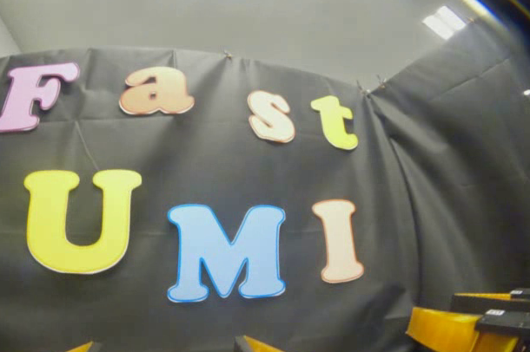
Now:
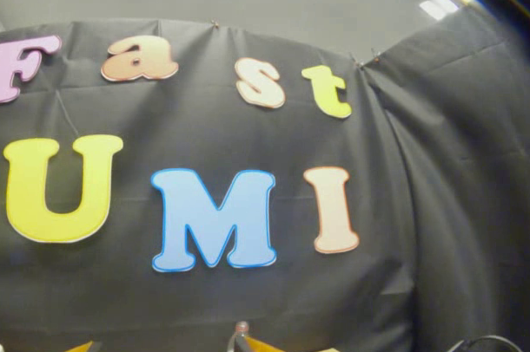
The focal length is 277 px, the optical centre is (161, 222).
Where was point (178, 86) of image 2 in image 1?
[193, 121]
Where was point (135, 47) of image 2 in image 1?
[151, 79]
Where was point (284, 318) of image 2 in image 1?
[292, 343]
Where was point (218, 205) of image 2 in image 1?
[231, 239]
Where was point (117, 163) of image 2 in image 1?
[136, 198]
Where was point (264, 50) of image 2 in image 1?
[275, 82]
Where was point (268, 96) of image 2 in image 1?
[278, 130]
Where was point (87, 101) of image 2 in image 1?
[106, 134]
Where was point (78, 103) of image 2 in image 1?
[97, 136]
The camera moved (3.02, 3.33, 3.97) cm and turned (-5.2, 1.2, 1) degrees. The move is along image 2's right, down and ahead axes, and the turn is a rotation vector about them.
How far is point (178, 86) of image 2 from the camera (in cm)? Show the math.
Match in image 1: (193, 121)
Lens distortion: too large to triangulate
Estimated depth ≈ 82.0 cm
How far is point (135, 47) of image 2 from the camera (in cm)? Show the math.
Match in image 1: (151, 79)
Lens distortion: too large to triangulate
Estimated depth ≈ 87.7 cm
